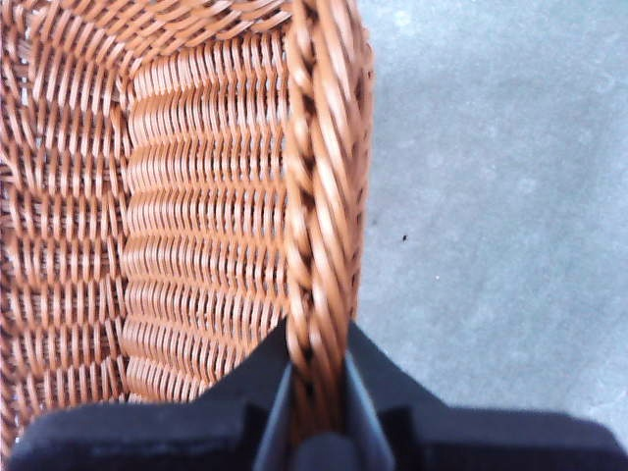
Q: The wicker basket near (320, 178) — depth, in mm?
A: It's roughly 92mm from the lens.
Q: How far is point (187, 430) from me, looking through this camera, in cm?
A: Looks like 5.4cm.
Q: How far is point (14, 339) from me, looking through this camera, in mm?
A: Its depth is about 203mm.
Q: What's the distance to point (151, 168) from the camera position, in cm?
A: Close to 22.0cm.
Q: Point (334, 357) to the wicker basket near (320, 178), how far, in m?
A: ~0.040m
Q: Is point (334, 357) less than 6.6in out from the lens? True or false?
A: true
